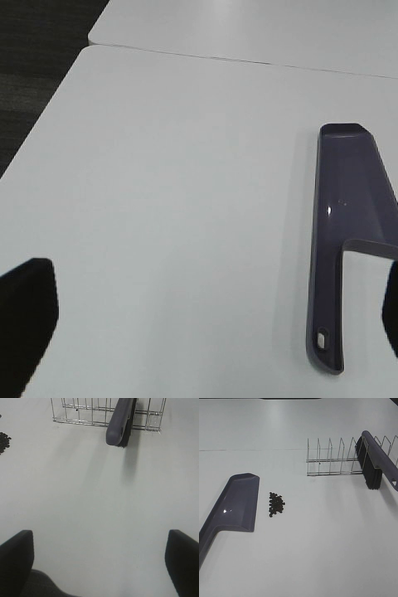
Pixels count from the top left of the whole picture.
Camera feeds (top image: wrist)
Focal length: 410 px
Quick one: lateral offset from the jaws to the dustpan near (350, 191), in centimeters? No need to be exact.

Right: 16 cm

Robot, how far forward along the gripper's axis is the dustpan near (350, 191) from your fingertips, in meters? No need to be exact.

Approximately 0.35 m

